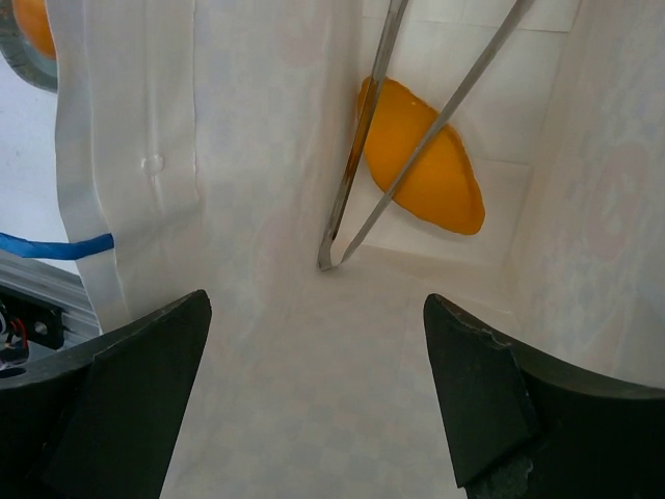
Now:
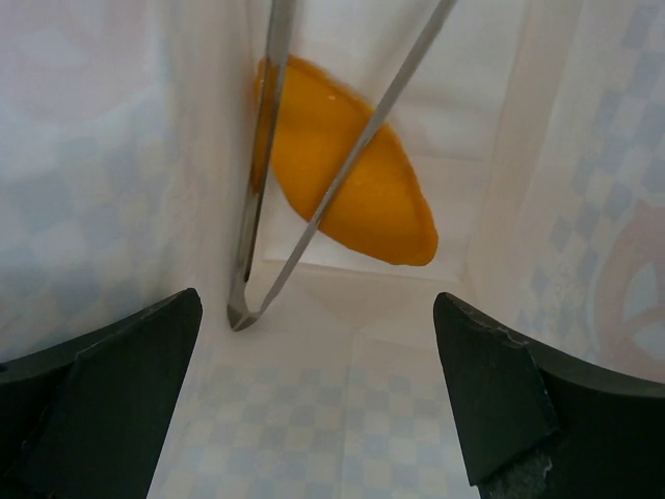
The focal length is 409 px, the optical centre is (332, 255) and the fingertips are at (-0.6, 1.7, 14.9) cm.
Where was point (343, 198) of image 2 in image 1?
[414, 175]
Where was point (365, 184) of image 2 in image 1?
[432, 165]
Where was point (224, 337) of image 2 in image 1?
[311, 276]
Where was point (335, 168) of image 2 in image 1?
[409, 154]
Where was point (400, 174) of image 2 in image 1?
[458, 158]
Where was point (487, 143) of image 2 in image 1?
[530, 151]
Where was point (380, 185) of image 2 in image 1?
[443, 165]
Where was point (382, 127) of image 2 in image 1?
[448, 128]
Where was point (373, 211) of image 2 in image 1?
[435, 188]
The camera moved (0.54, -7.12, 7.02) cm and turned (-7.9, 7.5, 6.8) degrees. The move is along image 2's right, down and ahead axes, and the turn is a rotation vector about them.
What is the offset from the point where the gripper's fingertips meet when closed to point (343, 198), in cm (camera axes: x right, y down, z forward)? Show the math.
Same point in image 1: (414, 175)
Lens distortion: small
With the camera's turn undone = (414, 175) rotated by (7.9, -7.5, -6.8) degrees = (348, 110)
Disparity in y = 110 - 198 = -88 px
Pixels from centre = 110 - 255 = -145 px
Depth = (focal length * move down - pixels from centre * move ahead) / disparity = (409 * (-7.12) - (-145) * 7.02) / (-88) = (-2912.08 - (-1017.9)) / (-88) = -1894.18 / (-88) = 21.5 cm
Right of the camera = (x - centre x) * depth / focal length = (343 - 332) * 21.5 / 409 = 0.6 cm
Down from the camera = (y - centre y) * depth / focal length = (198 - 255) * 21.5 / 409 = -3.0 cm
From the fingertips = (right, down, depth) - fingertips = (0.6, -3.0, 21.5) - (-0.6, 1.7, 14.9) = (1.2, -4.7, 6.6) cm
Between the fingers? no
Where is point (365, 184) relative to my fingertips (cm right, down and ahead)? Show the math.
Same point in image 1: (432, 165)
Lens distortion: small
With the camera's turn undone = (432, 165) rotated by (7.9, -7.5, -6.8) degrees = (365, 98)
Disparity in y = 98 - 184 = -86 px
Pixels from centre = 98 - 255 = -157 px
Depth = (focal length * move down - pixels from centre * move ahead) / disparity = (409 * (-7.12) - (-157) * 7.02) / (-86) = (-2912.08 - (-1102.14)) / (-86) = -1809.94 / (-86) = 21.0 cm
Right of the camera = (x - centre x) * depth / focal length = (365 - 332) * 21.0 / 409 = 1.7 cm
Down from the camera = (y - centre y) * depth / focal length = (184 - 255) * 21.0 / 409 = -3.6 cm
From the fingertips = (right, down, depth) - fingertips = (1.7, -3.6, 21.0) - (-0.6, 1.7, 14.9) = (2.3, -5.3, 6.1) cm
Between the fingers? no
